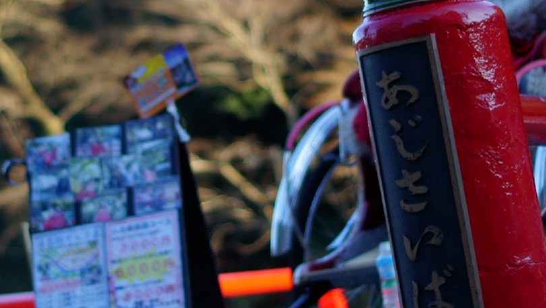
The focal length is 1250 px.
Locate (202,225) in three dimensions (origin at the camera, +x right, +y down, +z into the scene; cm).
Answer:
(-23, 23, 412)

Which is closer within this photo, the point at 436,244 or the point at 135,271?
the point at 436,244

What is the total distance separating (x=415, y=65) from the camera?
2585mm

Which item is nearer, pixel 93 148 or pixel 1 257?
pixel 93 148

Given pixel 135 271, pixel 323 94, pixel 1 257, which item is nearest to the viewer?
pixel 135 271

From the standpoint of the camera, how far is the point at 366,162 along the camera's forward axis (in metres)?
5.11

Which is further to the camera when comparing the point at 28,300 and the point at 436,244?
the point at 28,300

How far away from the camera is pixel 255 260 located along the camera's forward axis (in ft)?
73.7

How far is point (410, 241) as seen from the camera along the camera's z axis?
2619 mm

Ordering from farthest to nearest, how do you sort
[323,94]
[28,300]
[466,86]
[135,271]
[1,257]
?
[1,257]
[323,94]
[28,300]
[135,271]
[466,86]

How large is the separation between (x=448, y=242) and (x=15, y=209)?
74.0 ft

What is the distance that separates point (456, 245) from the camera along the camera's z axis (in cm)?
256

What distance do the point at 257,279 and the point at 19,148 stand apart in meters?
18.4

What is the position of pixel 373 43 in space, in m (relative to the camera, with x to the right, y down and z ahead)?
(0.21, -0.23, 2.64)

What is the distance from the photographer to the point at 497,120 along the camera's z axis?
2.58 metres

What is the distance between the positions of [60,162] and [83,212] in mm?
194

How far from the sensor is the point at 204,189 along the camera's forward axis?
22.1m

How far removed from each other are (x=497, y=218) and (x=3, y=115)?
22.8 metres

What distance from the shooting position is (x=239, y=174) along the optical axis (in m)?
22.2

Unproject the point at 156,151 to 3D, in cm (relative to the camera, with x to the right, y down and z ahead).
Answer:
(-38, -1, 410)

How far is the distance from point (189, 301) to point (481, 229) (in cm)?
157

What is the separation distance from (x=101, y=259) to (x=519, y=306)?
1.76 metres

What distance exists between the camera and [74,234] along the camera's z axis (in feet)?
13.2
